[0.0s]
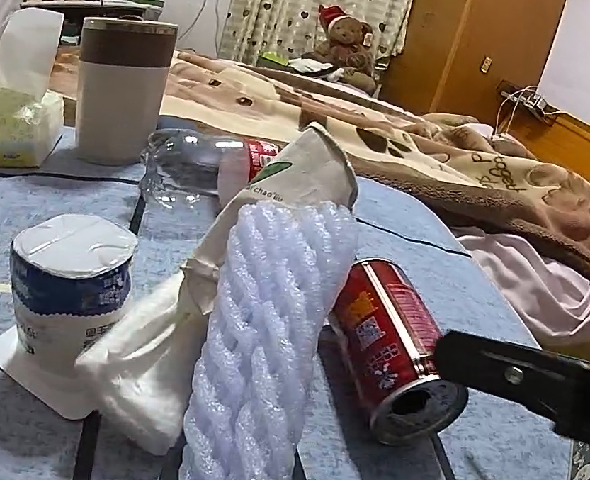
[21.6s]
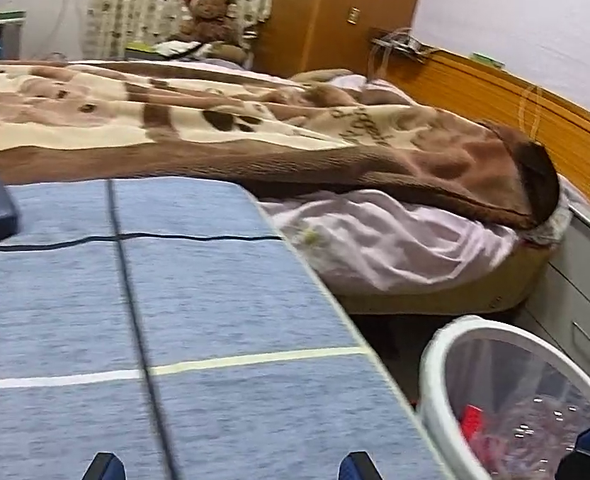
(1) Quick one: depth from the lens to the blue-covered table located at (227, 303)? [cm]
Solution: 31.6cm
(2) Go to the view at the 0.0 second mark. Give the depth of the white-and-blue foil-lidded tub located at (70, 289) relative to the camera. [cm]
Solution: 13.2cm
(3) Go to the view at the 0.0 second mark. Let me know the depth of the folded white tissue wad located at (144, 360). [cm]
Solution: 14.4cm
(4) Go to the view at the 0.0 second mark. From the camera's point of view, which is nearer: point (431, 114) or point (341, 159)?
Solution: point (341, 159)
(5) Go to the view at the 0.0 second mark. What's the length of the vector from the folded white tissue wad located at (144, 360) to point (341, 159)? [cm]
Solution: 10.7cm
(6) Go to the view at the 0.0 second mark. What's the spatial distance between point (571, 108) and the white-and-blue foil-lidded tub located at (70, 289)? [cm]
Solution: 221.7cm
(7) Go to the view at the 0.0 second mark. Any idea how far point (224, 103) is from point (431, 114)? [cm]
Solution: 140.1cm
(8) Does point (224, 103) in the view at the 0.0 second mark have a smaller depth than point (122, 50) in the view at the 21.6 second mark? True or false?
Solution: true
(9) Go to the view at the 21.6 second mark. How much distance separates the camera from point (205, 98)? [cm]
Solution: 105.6cm
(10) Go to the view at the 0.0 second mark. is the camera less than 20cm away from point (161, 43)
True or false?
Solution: false
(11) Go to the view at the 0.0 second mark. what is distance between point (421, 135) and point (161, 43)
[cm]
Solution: 97.3cm
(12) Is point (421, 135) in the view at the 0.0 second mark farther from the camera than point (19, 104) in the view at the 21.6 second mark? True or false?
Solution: true
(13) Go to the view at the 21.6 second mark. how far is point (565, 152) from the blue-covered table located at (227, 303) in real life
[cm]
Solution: 137.7cm
